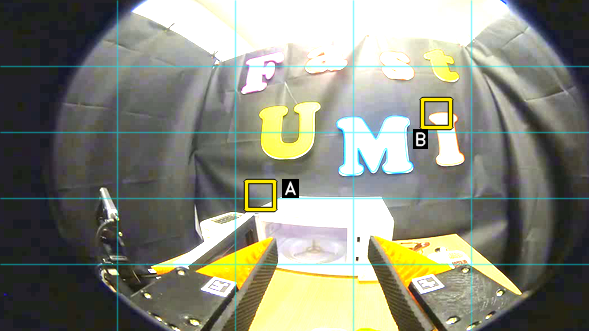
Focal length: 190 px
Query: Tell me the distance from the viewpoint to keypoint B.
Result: 64.9 centimetres
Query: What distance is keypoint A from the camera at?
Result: 91.2 centimetres
